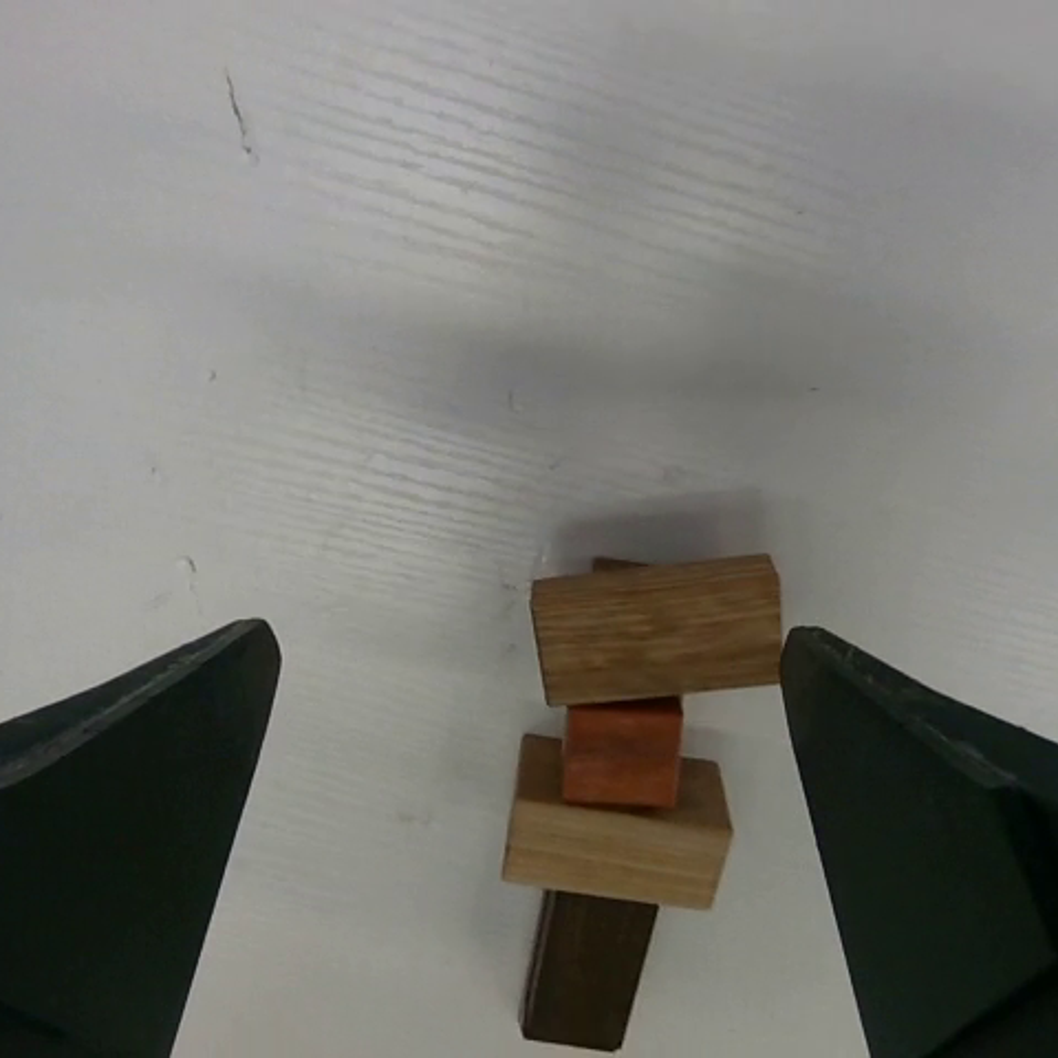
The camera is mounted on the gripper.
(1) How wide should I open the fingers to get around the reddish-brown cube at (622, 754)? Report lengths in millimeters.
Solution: 30 millimeters.
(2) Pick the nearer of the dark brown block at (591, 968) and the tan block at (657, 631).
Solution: The tan block.
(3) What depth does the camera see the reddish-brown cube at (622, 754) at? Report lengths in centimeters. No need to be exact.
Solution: 22 centimeters.
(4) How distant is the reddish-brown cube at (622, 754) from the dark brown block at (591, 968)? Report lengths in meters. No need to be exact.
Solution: 0.08 meters.
